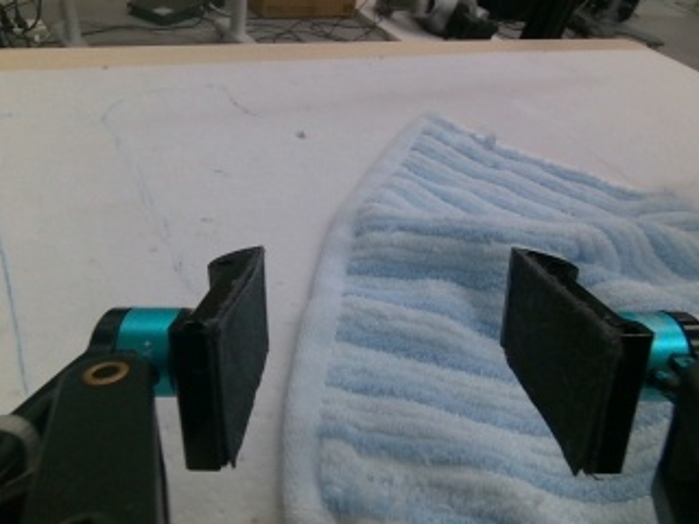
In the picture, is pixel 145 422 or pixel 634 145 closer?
pixel 145 422

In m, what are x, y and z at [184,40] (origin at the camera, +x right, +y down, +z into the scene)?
(-0.644, -0.864, 1.826)

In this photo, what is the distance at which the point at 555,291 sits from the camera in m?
0.086

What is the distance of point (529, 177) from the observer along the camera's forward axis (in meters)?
0.280

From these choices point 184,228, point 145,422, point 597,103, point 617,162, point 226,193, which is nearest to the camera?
point 145,422

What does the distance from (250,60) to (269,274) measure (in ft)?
0.655

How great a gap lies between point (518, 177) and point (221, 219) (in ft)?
0.567

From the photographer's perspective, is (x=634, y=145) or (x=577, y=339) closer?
(x=577, y=339)

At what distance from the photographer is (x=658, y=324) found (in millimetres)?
76

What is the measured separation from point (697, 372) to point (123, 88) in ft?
0.927

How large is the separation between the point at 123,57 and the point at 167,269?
0.597ft

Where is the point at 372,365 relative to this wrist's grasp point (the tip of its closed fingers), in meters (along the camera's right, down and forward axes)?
(0.000, 0.028, 0.048)

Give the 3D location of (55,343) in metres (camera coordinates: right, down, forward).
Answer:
(-0.091, 0.025, 0.144)

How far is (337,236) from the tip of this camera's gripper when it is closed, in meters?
0.095

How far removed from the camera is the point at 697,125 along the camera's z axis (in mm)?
408

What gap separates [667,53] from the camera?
9.912ft

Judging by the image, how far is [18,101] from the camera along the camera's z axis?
0.230 meters

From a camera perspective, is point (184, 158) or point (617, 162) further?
point (617, 162)

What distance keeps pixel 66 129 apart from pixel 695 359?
252 mm

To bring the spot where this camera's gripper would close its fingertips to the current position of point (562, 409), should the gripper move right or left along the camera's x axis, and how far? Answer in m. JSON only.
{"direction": "right", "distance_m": 0.029}

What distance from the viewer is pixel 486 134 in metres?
0.309

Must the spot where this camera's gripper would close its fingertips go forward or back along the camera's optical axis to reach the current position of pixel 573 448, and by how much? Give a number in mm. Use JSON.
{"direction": "back", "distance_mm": 37}

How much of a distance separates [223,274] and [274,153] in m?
0.163

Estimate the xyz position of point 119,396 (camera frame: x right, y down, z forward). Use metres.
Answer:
(-0.030, 0.017, 0.060)

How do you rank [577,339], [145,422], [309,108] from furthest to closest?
1. [309,108]
2. [577,339]
3. [145,422]

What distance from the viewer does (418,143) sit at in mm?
281

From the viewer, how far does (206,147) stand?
23.4 centimetres
